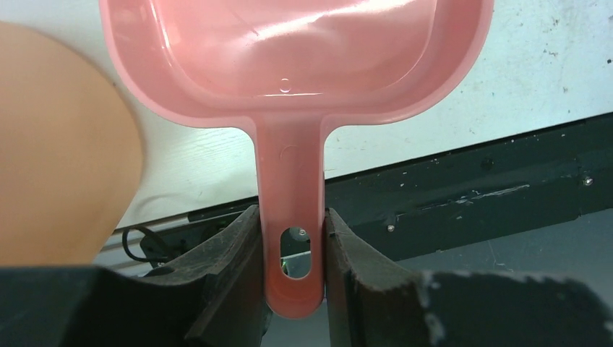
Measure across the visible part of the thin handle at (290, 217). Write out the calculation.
Actual size ≈ 2.3 cm
Edges: (261, 217), (323, 217)
Size in the image = 323 - 261 = 62 px
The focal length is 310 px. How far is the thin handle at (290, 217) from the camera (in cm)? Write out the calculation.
Depth = focal length * actual size / size in the image = 310 * 2.3 / 62 = 11.5 cm
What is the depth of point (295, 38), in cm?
13.6
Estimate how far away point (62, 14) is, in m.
0.262
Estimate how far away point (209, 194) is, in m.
0.348
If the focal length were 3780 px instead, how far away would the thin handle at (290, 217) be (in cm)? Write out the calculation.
Depth = focal length * actual size / size in the image = 3780 * 2.3 / 62 = 140.2 cm
